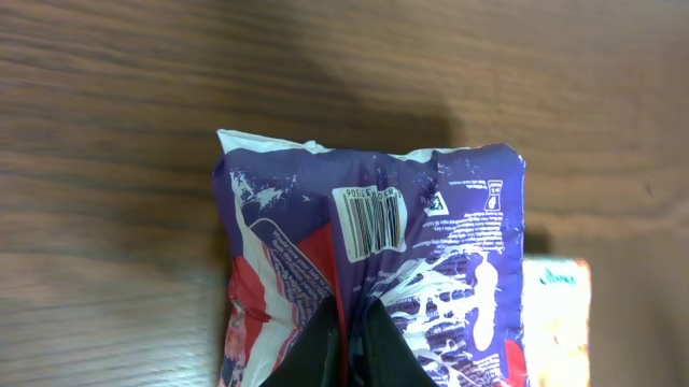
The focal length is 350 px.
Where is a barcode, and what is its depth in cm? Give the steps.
Position in the image: (371, 210)
Edge pixels: (366, 187), (380, 251)
Apparent size = √((380 - 366)² + (251 - 187)²) = 66 px
True size ≈ 1.8 cm
Distance from the camera = focal length × true size / apparent size = 350 × 1.8 / 66 = 9.5 cm
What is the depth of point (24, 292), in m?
0.122
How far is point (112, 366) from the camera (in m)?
0.131
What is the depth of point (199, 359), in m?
0.142
